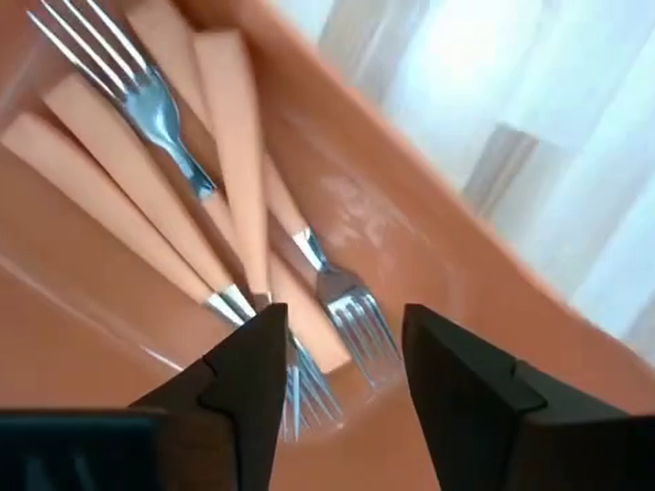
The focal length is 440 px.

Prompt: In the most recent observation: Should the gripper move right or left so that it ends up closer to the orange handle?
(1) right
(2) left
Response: 2

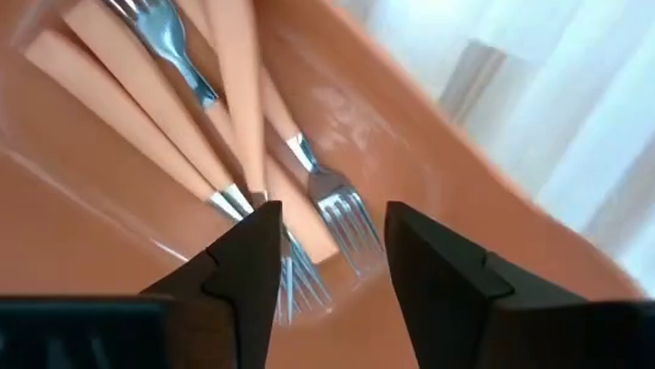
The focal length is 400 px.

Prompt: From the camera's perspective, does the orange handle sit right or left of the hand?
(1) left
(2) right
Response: 1

